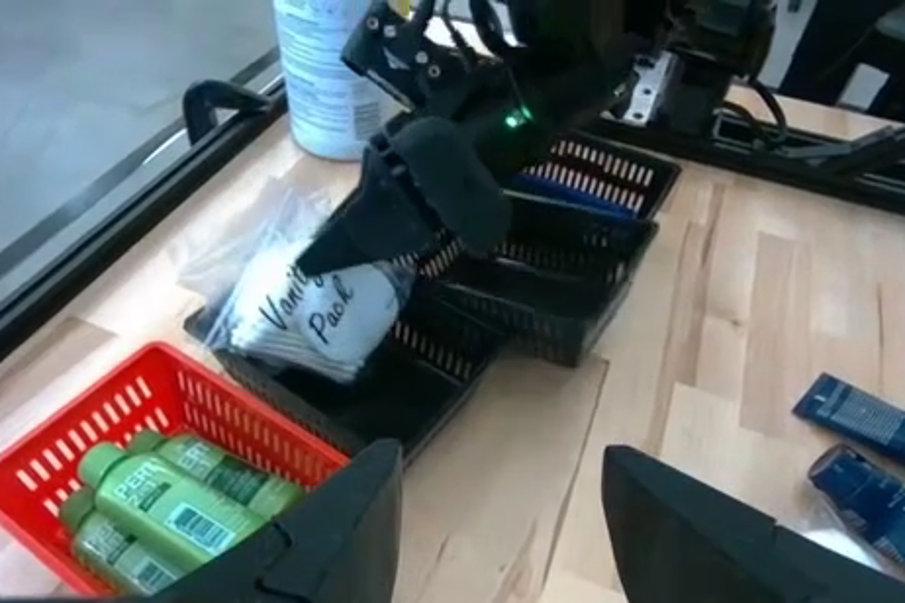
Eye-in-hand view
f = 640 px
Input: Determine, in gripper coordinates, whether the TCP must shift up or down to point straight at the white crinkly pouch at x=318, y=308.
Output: You'd move down.
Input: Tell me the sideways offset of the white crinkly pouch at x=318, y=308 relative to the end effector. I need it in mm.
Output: Probably 84 millimeters to the left.
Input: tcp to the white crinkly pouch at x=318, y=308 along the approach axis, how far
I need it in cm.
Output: Approx. 25.3 centimeters.
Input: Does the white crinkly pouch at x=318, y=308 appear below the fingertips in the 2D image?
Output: No.
